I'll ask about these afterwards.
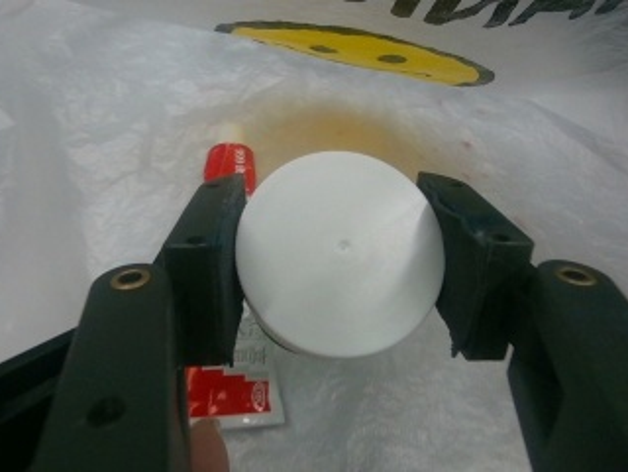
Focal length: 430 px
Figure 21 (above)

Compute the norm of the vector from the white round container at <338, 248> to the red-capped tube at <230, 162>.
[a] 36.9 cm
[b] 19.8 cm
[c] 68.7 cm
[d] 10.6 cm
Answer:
d
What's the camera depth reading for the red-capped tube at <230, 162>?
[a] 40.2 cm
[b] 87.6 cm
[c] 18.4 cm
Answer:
c
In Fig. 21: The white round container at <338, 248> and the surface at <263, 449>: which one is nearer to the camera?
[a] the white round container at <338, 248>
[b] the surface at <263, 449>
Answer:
a
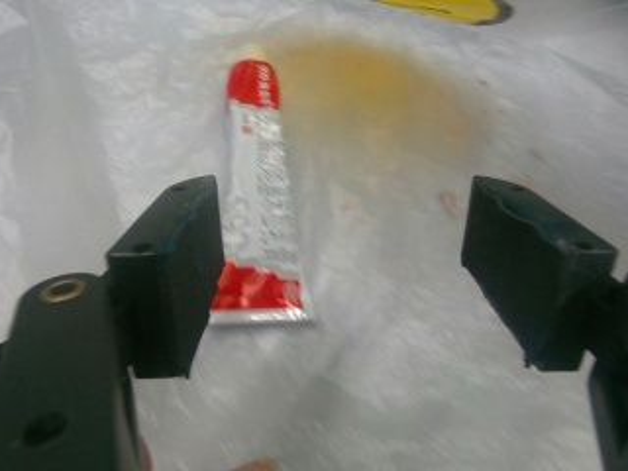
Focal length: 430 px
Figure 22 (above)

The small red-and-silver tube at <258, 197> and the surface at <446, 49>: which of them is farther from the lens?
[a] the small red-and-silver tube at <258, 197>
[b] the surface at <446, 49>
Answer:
b
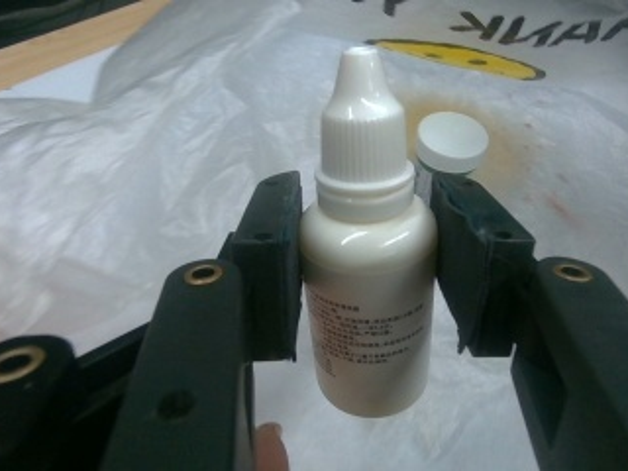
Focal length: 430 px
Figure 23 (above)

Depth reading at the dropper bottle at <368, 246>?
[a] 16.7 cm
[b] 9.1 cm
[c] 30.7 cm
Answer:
b
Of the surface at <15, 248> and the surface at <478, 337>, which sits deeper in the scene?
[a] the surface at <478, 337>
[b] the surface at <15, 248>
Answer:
b
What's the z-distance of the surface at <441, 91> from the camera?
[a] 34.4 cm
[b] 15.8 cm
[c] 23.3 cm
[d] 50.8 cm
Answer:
a
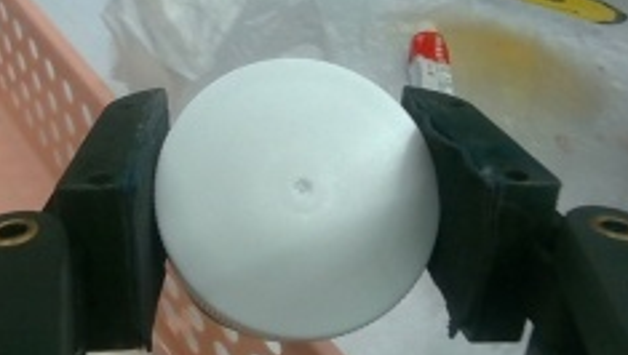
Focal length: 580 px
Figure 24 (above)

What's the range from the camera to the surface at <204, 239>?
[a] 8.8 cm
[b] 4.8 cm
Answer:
a
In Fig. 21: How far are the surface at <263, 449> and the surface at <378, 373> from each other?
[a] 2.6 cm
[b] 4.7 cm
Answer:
b
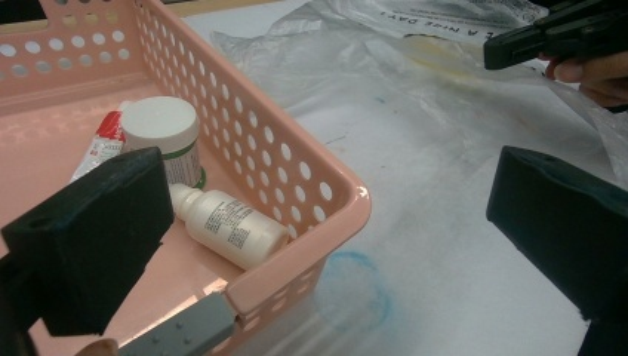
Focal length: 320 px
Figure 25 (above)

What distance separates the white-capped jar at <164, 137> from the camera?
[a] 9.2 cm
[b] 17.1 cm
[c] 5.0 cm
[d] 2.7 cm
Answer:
b
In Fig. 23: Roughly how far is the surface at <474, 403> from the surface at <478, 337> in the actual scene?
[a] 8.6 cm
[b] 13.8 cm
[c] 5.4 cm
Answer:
b
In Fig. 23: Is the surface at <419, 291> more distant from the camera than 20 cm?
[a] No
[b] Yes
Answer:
a
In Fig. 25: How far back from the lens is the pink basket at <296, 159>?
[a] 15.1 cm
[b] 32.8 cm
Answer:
a
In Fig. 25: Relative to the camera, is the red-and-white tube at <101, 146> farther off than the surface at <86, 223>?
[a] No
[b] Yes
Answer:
b
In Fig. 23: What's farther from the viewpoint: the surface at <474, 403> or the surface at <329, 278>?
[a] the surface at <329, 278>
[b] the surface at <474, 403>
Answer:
b
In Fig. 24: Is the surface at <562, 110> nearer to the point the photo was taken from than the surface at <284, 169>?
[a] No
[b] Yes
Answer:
a
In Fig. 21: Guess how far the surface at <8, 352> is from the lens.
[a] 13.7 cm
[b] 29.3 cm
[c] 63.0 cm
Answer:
a
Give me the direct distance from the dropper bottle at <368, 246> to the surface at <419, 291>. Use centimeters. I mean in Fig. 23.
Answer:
1.9 cm.
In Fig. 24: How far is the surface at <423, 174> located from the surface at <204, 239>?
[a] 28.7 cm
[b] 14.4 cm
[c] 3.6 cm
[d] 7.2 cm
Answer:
c
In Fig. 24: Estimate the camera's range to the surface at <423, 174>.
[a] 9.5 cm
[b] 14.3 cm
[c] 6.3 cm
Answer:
a
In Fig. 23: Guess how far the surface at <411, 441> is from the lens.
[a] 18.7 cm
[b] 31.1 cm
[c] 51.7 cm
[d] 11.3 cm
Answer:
a
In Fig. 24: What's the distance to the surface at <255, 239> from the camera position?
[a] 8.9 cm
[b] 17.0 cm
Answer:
a
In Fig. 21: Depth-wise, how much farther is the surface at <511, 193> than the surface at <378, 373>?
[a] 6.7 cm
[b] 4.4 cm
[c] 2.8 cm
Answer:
a
